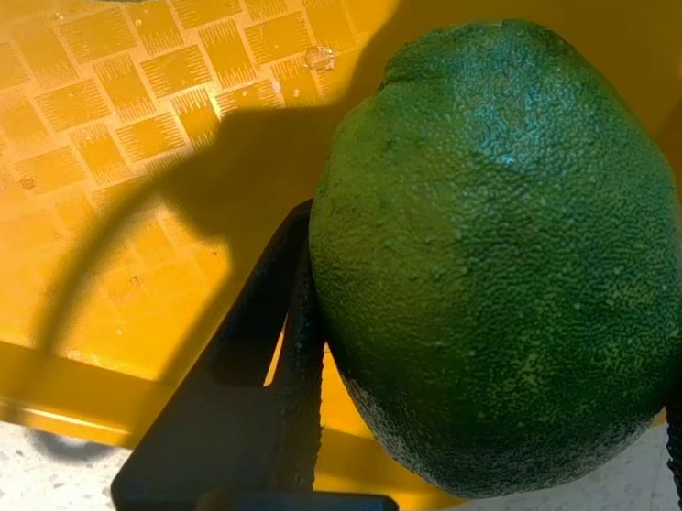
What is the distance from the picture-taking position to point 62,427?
0.14m

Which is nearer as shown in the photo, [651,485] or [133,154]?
[133,154]

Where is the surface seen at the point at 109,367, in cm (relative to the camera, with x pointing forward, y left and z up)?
(15.1, 5.4, -2.7)

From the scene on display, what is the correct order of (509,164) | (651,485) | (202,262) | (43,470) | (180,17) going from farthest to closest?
1. (651,485)
2. (43,470)
3. (202,262)
4. (180,17)
5. (509,164)

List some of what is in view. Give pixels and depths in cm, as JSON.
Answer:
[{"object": "tray", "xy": [29, 194], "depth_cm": 13.1}]

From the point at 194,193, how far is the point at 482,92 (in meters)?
0.08

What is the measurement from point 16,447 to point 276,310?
10.5 centimetres

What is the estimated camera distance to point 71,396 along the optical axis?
0.14 metres

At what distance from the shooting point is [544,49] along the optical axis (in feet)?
0.24

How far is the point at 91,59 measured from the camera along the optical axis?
0.12 meters

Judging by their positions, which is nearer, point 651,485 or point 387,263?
point 387,263

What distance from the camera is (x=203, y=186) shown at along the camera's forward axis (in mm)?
132

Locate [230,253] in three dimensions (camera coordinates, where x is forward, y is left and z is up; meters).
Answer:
(0.140, 0.024, 0.001)

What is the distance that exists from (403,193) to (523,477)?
0.154 feet

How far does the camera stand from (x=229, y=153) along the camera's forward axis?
13.0cm

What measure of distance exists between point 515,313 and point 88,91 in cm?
9.5

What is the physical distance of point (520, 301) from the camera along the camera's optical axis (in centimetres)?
7.1

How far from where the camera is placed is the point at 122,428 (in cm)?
14.6
